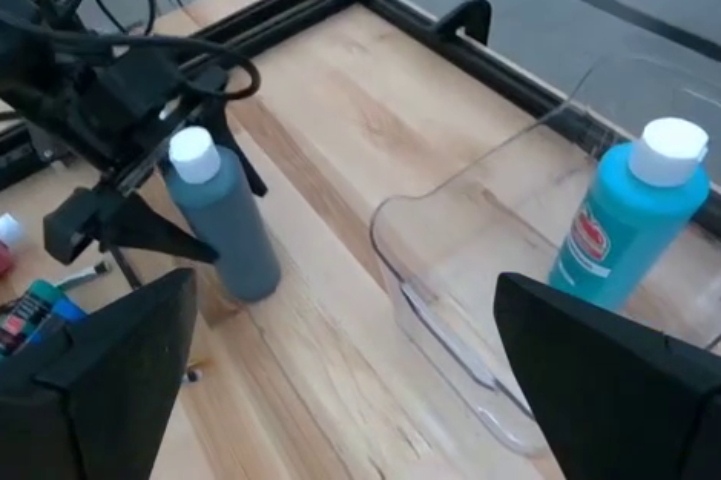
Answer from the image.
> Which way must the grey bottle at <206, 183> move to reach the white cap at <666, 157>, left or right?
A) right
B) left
A) right
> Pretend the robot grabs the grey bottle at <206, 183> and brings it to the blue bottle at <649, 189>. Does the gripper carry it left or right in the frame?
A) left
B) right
B) right
